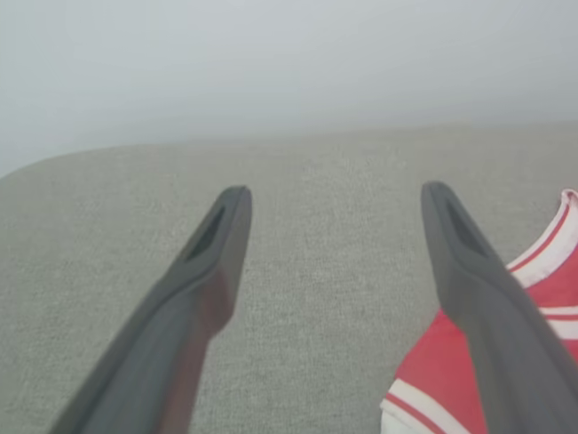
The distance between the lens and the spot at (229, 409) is 24.6 cm.
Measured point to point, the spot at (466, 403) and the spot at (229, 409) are 12.3 cm apart.
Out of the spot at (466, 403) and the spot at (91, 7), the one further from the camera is the spot at (91, 7).
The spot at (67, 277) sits 33.0 cm from the camera.
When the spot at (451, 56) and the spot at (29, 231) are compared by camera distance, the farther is the spot at (451, 56).
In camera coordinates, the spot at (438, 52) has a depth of 56.9 cm.
